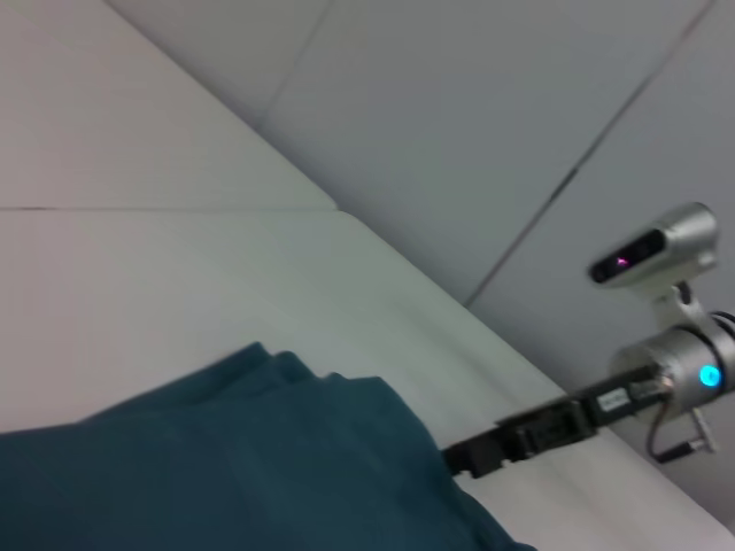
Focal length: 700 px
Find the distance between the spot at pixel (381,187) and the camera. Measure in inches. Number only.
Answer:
35.6
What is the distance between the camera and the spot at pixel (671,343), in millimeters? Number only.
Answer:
481
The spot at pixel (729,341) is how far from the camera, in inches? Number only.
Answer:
18.9
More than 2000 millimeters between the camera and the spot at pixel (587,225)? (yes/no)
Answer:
No
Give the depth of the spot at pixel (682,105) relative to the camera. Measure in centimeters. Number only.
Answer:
73.8
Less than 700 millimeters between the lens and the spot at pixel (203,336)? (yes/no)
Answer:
Yes
